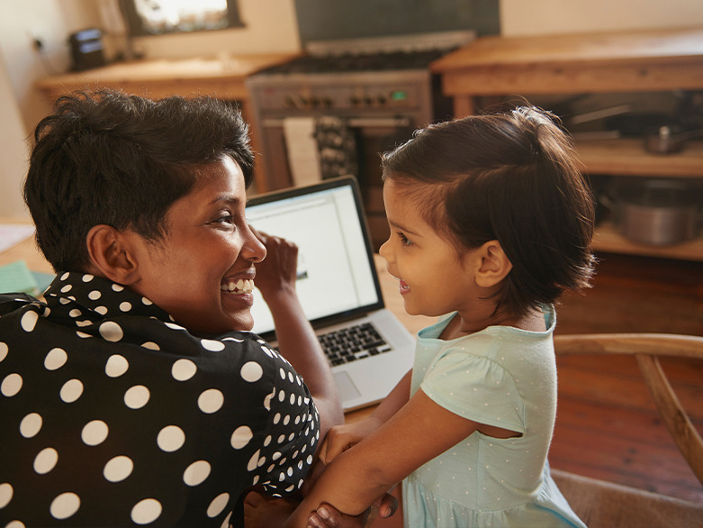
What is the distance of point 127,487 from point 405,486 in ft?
1.67

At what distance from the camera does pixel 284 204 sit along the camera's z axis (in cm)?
128

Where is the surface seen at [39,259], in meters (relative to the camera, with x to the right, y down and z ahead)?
(-0.87, -0.01, 1.73)

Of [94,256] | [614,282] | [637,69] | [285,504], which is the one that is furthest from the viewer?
[614,282]

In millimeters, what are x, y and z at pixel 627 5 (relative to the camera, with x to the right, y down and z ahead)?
(1278, -1194, 2951)

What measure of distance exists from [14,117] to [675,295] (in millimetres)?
3912

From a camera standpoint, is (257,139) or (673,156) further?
(257,139)

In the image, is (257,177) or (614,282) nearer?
(614,282)

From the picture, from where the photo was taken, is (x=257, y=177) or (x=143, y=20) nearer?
(x=257, y=177)

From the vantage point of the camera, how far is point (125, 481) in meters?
0.65

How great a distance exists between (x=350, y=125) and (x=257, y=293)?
1963 mm

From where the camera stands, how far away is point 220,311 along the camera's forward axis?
0.87 meters

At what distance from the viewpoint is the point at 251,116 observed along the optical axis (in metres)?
3.48

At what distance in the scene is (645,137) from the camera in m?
2.65

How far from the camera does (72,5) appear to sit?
4183mm

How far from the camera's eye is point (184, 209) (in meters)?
0.78

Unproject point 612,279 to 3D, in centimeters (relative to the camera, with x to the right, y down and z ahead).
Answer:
(120, 7, 293)

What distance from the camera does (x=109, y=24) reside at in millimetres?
4276

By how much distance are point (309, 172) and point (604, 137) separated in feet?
4.72

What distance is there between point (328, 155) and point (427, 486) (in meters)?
2.39

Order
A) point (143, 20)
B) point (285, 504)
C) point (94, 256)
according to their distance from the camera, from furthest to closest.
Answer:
point (143, 20)
point (285, 504)
point (94, 256)

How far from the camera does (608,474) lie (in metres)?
1.91

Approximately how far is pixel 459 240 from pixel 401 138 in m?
2.25
